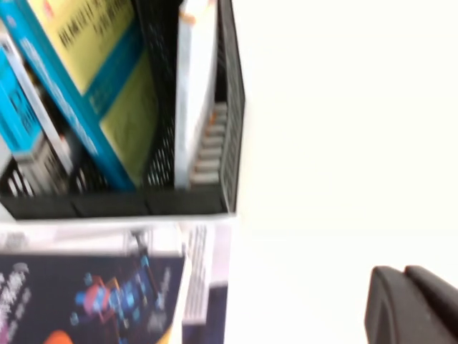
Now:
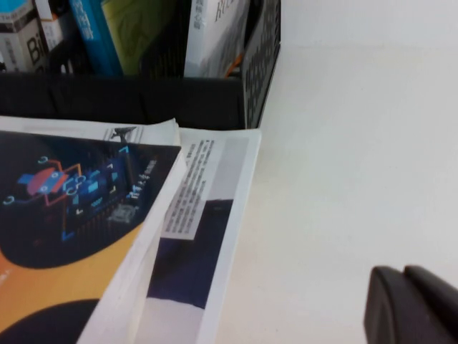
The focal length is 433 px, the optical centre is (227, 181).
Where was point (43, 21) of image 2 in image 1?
[53, 143]
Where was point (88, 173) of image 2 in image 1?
[123, 286]
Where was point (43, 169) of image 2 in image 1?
[90, 286]
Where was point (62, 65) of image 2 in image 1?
[77, 178]
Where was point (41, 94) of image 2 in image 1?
[66, 206]
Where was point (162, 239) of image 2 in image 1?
[184, 326]
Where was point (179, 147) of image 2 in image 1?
[184, 256]
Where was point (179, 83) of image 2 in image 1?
[174, 190]
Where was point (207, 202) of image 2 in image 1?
[209, 285]
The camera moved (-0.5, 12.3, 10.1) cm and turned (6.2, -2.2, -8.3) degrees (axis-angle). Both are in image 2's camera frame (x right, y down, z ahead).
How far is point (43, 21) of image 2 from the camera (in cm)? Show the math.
Match in image 1: (53, 143)
Lens distortion: small
With the camera's turn undone = (53, 143) rotated by (-6.2, 2.2, 8.3) degrees = (77, 167)
Disparity in y = 167 − 21 = 146 px
Pixels from centre = 167 − 181 = -14 px
Depth = (focal length × move down − pixels from centre × move ahead) ÷ disparity = (433 × 12.3 − (-14) × 10.1) ÷ 146 = (5325.9 − (-141.4)) ÷ 146 = 5467.3 ÷ 146 = 37.4 cm
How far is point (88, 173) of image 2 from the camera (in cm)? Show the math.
Match in image 1: (123, 286)
Lens distortion: small
With the camera's turn undone = (123, 286) rotated by (-6.2, 2.2, 8.3) degrees = (120, 320)
Disparity in y = 320 − 173 = 147 px
Pixels from centre = 320 − 181 = 139 px
Depth = (focal length × move down − pixels from centre × move ahead) ÷ disparity = (433 × 12.3 − 139 × 10.1) ÷ 147 = (5325.9 − 1403.9) ÷ 147 = 3922 ÷ 147 = 26.7 cm
